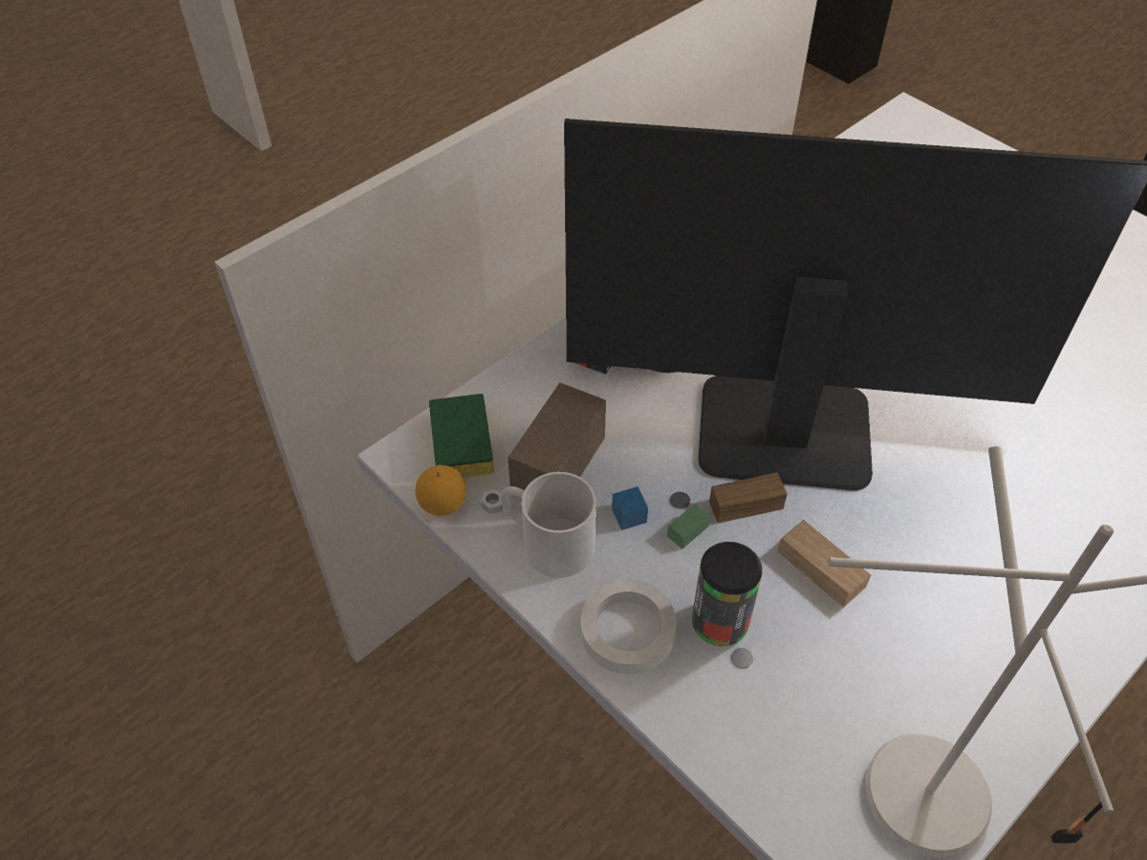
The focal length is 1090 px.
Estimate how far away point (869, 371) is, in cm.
131.2
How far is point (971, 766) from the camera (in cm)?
112.8
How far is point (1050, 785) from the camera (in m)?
2.02
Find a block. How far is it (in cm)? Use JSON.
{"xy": [688, 526], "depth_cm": 130.5}
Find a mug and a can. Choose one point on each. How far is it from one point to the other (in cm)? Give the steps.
Mug: at (556, 511), depth ~ 132.5 cm
Can: at (725, 592), depth ~ 113.9 cm
Difference across the image ~ 19.4 cm
Depth difference = 132.5 - 113.9 = 18.6 cm
Total distance = sqrt(difference across the image**2 + depth difference**2) = sqrt(19.4**2 + 18.6**2) = 26.9 cm
